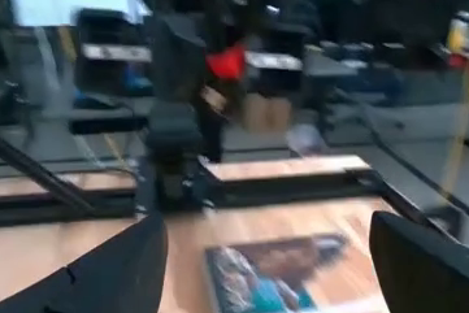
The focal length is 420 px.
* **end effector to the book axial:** 34.2 centimeters
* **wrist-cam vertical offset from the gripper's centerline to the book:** Down 27.4 centimeters
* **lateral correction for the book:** Right 6.0 centimeters
